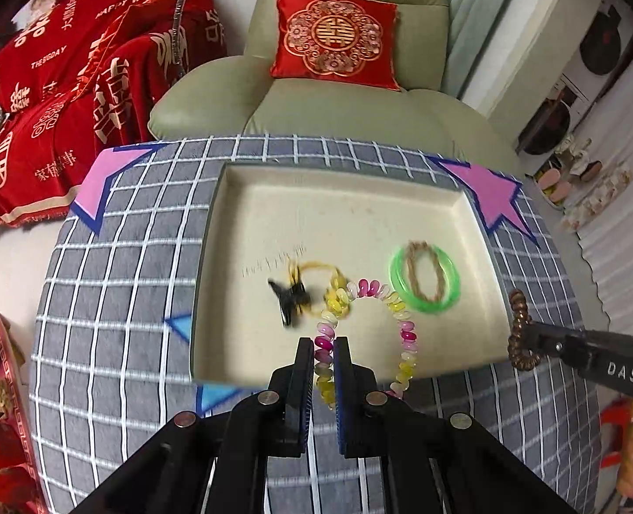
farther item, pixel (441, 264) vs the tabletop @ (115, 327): pixel (441, 264)
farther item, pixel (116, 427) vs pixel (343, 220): pixel (343, 220)
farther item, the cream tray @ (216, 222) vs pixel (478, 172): pixel (478, 172)
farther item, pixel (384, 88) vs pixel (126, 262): pixel (384, 88)
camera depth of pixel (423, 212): 12in
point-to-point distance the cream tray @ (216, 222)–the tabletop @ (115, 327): 5in
